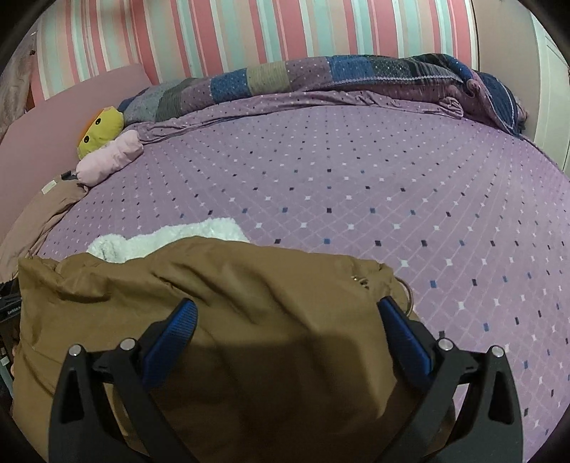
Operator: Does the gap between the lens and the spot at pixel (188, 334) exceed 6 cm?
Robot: Yes.
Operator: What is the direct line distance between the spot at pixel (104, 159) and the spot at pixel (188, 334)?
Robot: 80.1 cm.
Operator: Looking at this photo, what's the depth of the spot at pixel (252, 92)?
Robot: 70.3 cm.
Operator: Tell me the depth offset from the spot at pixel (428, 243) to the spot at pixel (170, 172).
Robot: 24.2 cm.
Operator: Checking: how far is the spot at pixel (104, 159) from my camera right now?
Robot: 53.9 cm.
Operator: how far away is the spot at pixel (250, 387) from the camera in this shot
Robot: 9.1 cm.
